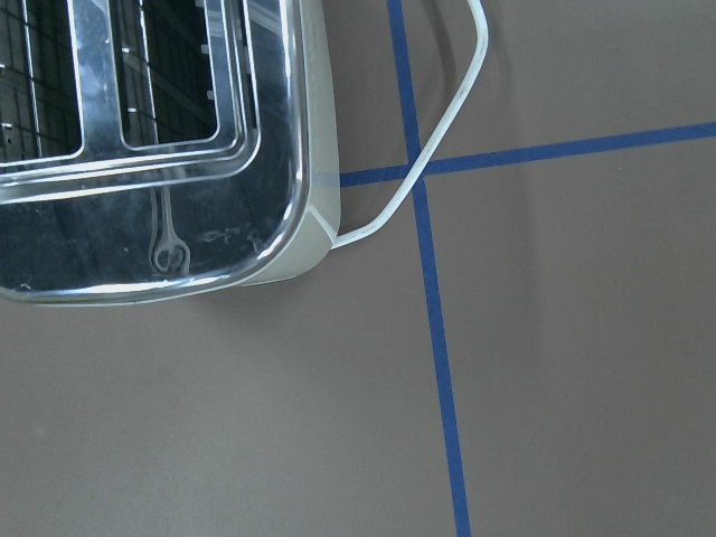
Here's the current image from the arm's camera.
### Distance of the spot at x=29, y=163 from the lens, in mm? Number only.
198

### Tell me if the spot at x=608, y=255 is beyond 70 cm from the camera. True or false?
False.

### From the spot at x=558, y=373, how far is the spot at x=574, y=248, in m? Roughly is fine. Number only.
0.09

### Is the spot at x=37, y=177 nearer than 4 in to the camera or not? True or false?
False.

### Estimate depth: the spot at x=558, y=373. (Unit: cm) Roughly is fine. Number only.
37

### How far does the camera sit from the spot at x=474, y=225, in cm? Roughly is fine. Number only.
37

